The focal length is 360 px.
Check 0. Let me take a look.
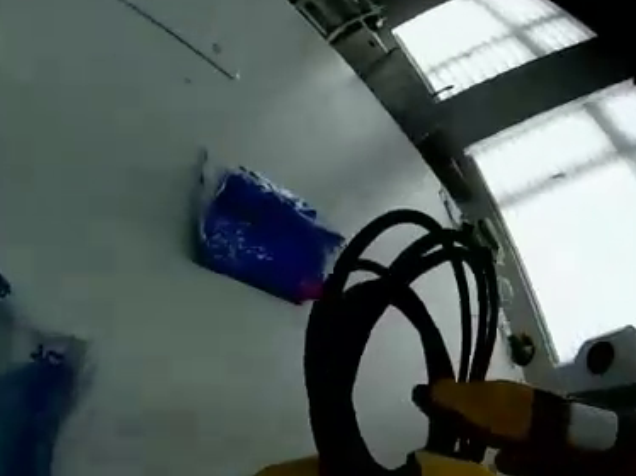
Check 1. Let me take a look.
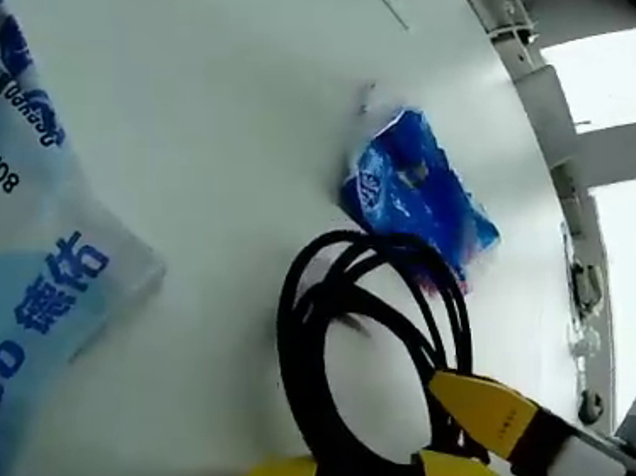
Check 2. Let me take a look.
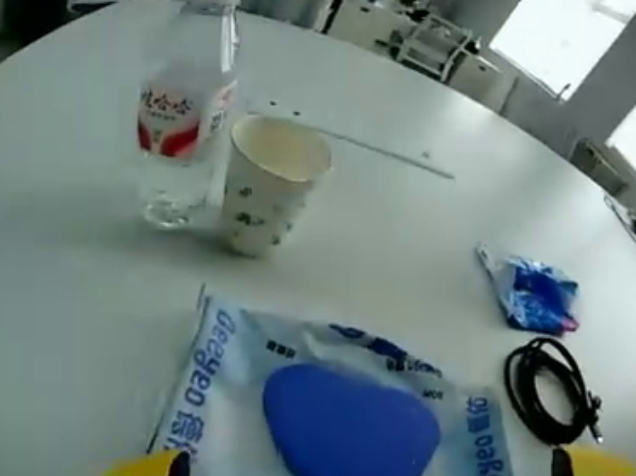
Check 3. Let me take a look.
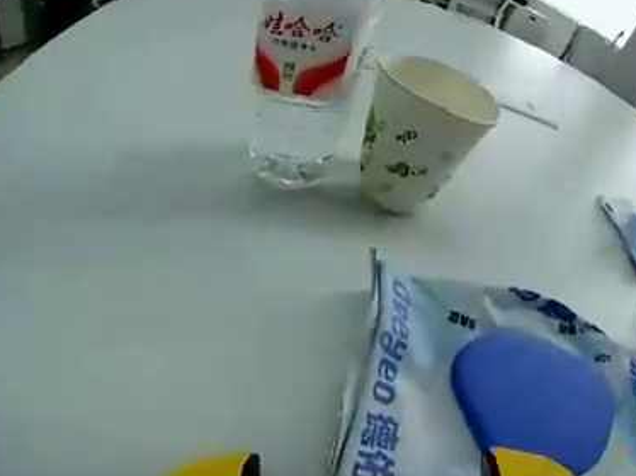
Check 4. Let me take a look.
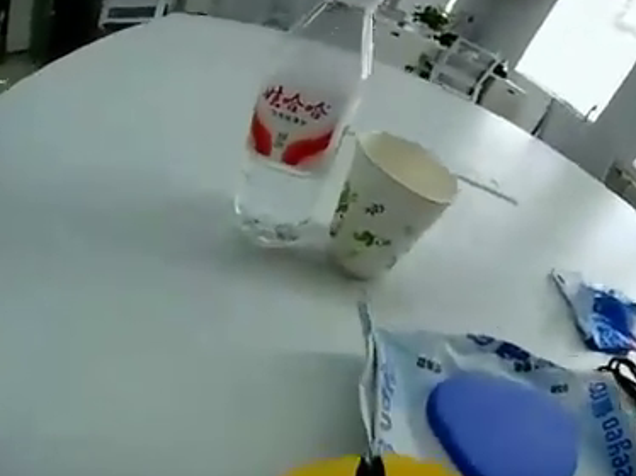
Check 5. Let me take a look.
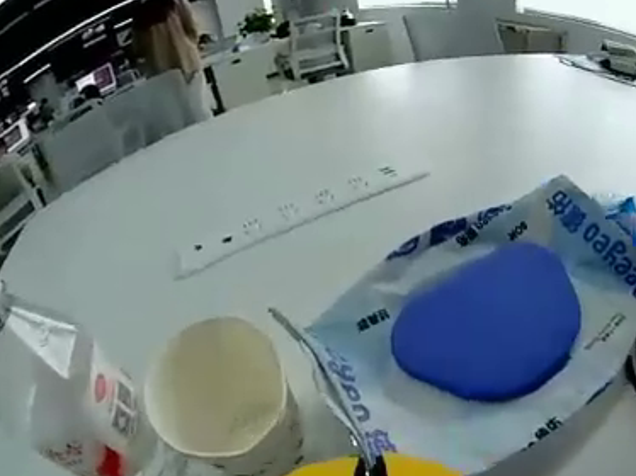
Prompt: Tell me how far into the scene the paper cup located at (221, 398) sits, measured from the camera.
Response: That's 0.6ft.

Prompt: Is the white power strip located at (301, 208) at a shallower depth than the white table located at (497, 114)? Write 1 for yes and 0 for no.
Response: 1

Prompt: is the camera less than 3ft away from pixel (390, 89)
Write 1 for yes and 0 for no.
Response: 1

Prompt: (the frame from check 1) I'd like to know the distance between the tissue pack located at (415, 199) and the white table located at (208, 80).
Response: Somewhere around 0.5ft.

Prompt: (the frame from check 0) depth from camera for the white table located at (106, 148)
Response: 0.6ft from the camera.

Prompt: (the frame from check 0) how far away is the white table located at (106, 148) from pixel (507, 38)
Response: I get 12.6ft.

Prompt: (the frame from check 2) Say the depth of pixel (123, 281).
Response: About 0.7ft.

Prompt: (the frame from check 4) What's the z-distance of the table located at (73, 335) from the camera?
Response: Approximately 0.5ft.

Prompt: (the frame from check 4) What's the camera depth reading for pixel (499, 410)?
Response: Somewhere near 0.5ft.

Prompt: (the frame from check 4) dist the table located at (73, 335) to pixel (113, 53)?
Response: roughly 1.7ft

